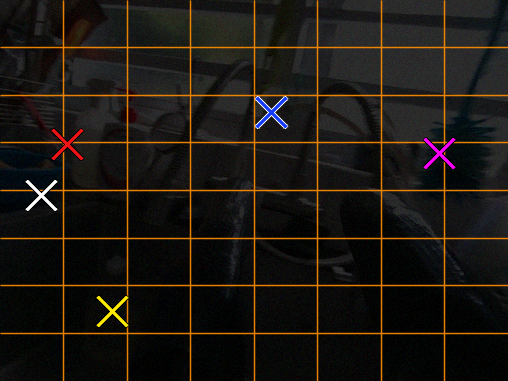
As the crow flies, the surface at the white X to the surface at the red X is 17 cm.
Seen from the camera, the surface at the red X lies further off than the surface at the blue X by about 14 cm.
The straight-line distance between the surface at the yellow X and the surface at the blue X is 39 cm.
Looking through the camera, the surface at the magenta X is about 32 cm away.
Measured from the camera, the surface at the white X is 48 cm away.
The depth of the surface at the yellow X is 49 cm.
